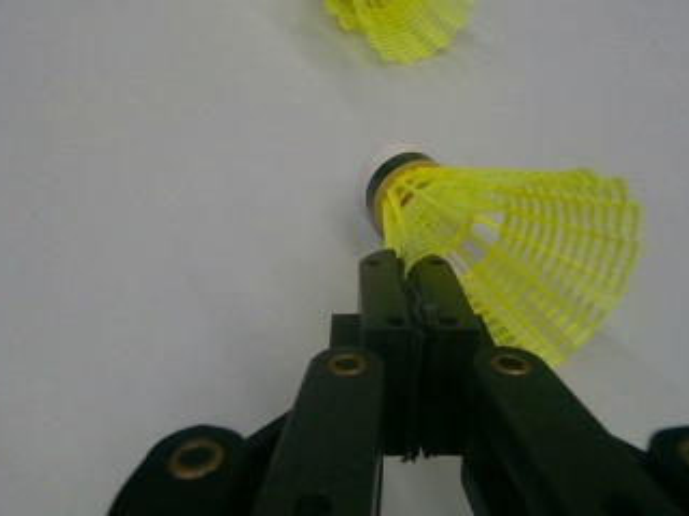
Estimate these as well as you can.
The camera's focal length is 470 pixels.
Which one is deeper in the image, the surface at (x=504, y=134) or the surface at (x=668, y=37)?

surface at (x=668, y=37)

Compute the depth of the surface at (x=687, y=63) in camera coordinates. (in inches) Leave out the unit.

9.7

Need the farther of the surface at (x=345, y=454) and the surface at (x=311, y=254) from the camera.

surface at (x=311, y=254)

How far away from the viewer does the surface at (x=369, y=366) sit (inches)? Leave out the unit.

2.8

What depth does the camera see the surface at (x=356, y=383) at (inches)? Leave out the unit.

2.6

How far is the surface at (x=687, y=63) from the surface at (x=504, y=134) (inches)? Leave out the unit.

5.5

